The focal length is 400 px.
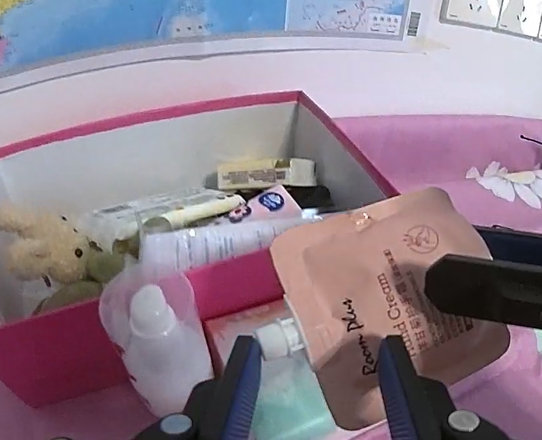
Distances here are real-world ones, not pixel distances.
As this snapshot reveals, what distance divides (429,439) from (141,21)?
0.352 m

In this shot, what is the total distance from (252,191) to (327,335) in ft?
0.738

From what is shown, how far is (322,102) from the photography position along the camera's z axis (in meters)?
0.409

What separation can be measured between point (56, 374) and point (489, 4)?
53.6 cm

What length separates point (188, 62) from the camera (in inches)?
13.54

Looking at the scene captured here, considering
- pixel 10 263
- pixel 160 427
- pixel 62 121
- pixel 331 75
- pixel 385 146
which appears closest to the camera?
pixel 160 427

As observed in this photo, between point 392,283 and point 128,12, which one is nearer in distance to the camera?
point 392,283

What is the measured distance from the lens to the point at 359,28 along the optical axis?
1.191 feet

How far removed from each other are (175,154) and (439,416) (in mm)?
314

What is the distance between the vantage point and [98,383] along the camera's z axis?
0.231m

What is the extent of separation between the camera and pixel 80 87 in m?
0.323

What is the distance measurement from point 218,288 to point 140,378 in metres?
0.066

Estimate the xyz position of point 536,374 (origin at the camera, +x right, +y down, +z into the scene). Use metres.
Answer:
(0.204, 0.119, 0.243)

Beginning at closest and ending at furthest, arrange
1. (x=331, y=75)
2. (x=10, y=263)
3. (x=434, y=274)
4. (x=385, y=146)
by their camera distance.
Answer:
(x=434, y=274) < (x=10, y=263) < (x=331, y=75) < (x=385, y=146)

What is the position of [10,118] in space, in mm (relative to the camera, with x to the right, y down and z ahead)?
(-250, -99, 312)

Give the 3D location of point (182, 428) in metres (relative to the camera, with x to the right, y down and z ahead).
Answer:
(-0.020, 0.043, 0.075)

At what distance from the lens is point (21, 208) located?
0.705ft

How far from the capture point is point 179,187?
1.217ft

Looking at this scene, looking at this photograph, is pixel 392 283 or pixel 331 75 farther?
pixel 331 75

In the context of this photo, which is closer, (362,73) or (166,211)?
(166,211)

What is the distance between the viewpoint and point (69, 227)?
24.8 centimetres

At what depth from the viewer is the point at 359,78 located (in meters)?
0.403
